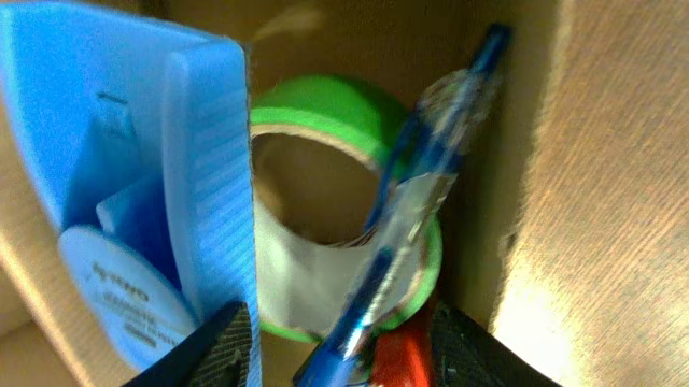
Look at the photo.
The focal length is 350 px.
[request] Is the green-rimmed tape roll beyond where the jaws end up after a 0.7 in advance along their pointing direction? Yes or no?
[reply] Yes.
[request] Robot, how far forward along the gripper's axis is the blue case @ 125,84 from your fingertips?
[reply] 0.4 in.
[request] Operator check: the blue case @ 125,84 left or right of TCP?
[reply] Left.
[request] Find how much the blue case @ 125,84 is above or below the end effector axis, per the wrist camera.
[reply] 2.4 in up.
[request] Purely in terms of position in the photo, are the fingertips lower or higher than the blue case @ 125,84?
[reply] Lower.
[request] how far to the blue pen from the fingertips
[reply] 0.3 in.
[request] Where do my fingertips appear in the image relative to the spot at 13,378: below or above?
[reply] Above.
